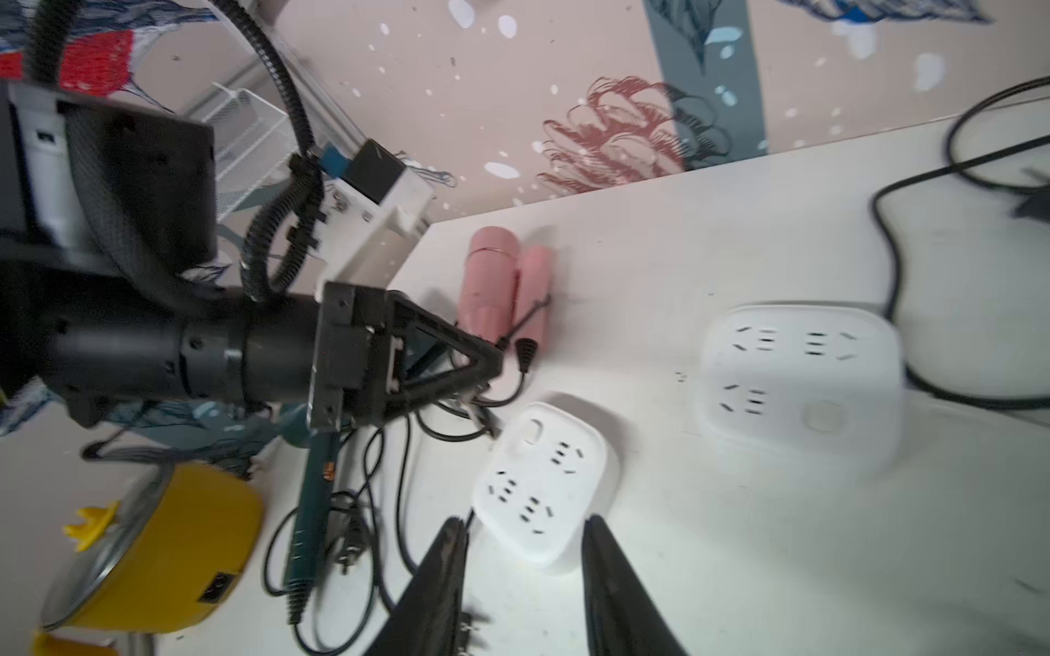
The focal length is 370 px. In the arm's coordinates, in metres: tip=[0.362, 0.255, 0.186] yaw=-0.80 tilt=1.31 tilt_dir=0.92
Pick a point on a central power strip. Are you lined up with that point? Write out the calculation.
Central power strip: at (548, 476)
Where the gripper would land if lowered vertically: (681, 645)
Error right in the image ≈ -0.061 m
Error up in the image ≈ 0.090 m
Image right, in the arm's axes = (cos(yaw), sin(yaw)) = (cos(-0.80), sin(-0.80)) = (0.697, -0.717)
Image up, in the arm's axes = (-sin(yaw), cos(yaw)) = (0.717, 0.697)
Move = error right · image right + error up · image up = -0.061 · (0.697, -0.717) + 0.090 · (0.717, 0.697) = (0.022, 0.106) m
New position = tip + move = (0.362, 0.255) + (0.022, 0.106) = (0.384, 0.361) m
Length of the move = √(0.022² + 0.106²) = 0.108 m
Lined up (within 0.02 m)? 0.108 ≥ 0.02, so no
